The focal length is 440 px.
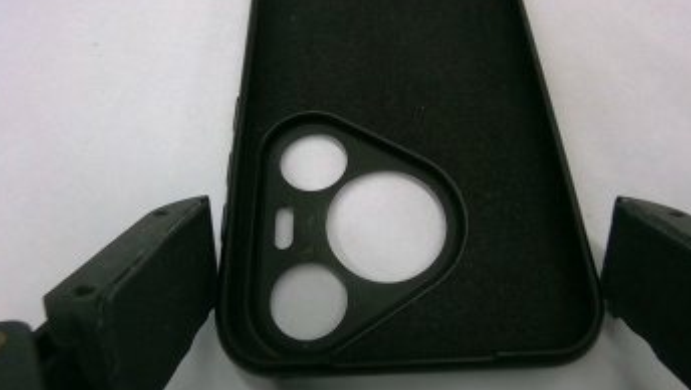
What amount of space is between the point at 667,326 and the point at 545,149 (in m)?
0.054

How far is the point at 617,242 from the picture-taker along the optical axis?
78 mm

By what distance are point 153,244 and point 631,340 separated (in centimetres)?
9.6

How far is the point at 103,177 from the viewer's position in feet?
0.392

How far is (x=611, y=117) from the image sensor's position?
4.46 inches

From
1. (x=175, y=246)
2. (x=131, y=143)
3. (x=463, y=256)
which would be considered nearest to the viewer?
(x=175, y=246)

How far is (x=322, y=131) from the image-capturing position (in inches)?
4.66

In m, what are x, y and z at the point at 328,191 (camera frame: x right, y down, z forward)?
(-0.004, -0.001, 0.111)

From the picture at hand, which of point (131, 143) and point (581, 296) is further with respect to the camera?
point (131, 143)

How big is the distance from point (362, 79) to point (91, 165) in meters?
0.078

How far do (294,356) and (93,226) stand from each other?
62 mm

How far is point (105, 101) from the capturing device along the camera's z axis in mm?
130

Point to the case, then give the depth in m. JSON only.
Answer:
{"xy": [396, 49], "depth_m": 0.127}

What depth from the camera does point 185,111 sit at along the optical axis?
126 millimetres

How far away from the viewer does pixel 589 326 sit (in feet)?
0.304

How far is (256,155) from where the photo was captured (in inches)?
4.58

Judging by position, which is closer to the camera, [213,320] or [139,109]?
[213,320]

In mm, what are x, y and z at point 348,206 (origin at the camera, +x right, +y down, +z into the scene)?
(1, 3, 109)
